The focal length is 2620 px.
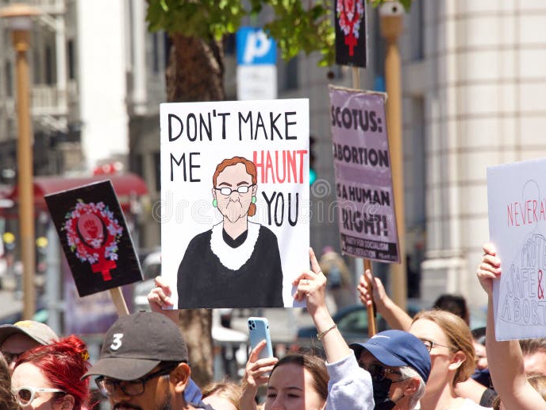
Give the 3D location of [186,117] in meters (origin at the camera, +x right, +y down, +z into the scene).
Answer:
(-0.36, -0.37, 11.04)

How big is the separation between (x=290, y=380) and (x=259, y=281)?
4.05 feet

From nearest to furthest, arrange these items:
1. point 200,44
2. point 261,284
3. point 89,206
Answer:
point 261,284 → point 89,206 → point 200,44

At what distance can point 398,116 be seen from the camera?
2305cm

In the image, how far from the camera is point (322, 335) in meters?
8.79

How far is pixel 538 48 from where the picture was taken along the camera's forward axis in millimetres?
42071

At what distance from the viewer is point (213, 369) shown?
18.6m

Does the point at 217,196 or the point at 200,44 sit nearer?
the point at 217,196

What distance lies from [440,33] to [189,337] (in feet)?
84.7

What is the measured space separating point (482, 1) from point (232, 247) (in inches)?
1256

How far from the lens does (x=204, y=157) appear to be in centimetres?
1087

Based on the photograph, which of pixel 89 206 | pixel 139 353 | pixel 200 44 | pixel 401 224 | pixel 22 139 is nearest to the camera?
pixel 139 353

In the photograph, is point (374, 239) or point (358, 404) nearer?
point (358, 404)

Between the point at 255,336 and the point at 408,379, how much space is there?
2.26 ft

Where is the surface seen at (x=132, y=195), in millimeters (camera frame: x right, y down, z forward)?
(-1909, -135, 35669)

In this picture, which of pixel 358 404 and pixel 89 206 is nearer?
pixel 358 404

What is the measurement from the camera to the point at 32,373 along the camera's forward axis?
360 inches

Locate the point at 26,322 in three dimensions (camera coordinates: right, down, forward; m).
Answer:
(-1.06, 0.51, 11.31)

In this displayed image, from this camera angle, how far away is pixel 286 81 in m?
60.8

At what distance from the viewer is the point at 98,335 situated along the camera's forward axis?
89.3 ft

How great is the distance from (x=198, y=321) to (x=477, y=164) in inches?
969

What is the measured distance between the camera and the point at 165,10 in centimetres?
1741

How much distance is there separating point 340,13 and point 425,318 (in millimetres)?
3269
